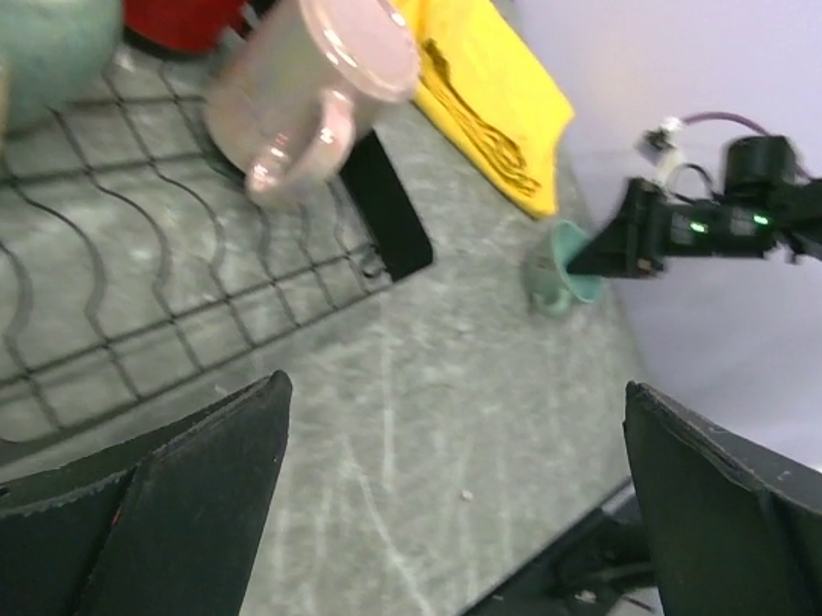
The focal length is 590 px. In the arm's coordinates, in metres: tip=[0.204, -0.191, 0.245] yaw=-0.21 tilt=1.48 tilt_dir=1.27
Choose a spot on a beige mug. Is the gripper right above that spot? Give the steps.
Beige mug: pixel (332, 59)
Going straight down, the gripper lands at: (109, 526)
Offset right in the picture ≈ -0.011 m (measured parallel to the ground, though from here the point appears right of the landing spot)
Offset up in the picture ≈ 0.215 m
Picture right, in the arm's axes = (cos(yaw), sin(yaw)) = (cos(-0.21), sin(-0.21)) = (0.978, -0.208)
Picture up, in the arm's axes = (-sin(yaw), cos(yaw)) = (0.208, 0.978)
Move = offset right × picture right + offset up × picture up = -0.011 × (0.978, -0.208) + 0.215 × (0.208, 0.978) = (0.034, 0.213) m
New position = tip + move = (0.204, -0.191) + (0.034, 0.213) = (0.238, 0.022) m
Distance to move = √(0.034² + 0.213²) = 0.216 m
Lined up (within 0.02 m)? 0.216 ≥ 0.02, so no
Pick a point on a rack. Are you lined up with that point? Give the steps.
Rack: pixel (146, 276)
Going straight down, the gripper lands at: (109, 526)
Offset right in the picture ≈ -0.025 m (measured parallel to the ground, though from here the point appears right of the landing spot)
Offset up in the picture ≈ 0.134 m
Picture right, in the arm's axes = (cos(yaw), sin(yaw)) = (cos(-0.21), sin(-0.21)) = (0.978, -0.208)
Picture up, in the arm's axes = (-sin(yaw), cos(yaw)) = (0.208, 0.978)
Move = offset right × picture right + offset up × picture up = -0.025 × (0.978, -0.208) + 0.134 × (0.208, 0.978) = (0.003, 0.136) m
New position = tip + move = (0.204, -0.191) + (0.003, 0.136) = (0.207, -0.055) m
Distance to move = √(0.003² + 0.136²) = 0.136 m
Lined up (within 0.02 m)? 0.136 ≥ 0.02, so no
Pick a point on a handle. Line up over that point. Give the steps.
Handle: pixel (280, 177)
Going straight down, the gripper lands at: (109, 526)
Offset right in the picture ≈ 0.008 m
Offset up in the picture ≈ 0.190 m
Picture right, in the arm's axes = (cos(yaw), sin(yaw)) = (cos(-0.21), sin(-0.21)) = (0.978, -0.208)
Picture up, in the arm's axes = (-sin(yaw), cos(yaw)) = (0.208, 0.978)
Move = offset right × picture right + offset up × picture up = 0.008 × (0.978, -0.208) + 0.190 × (0.208, 0.978) = (0.047, 0.184) m
New position = tip + move = (0.204, -0.191) + (0.047, 0.184) = (0.251, -0.007) m
Distance to move = √(0.047² + 0.184²) = 0.190 m
Lined up to begin with (within 0.02 m)? 0.190 ≥ 0.02, so no
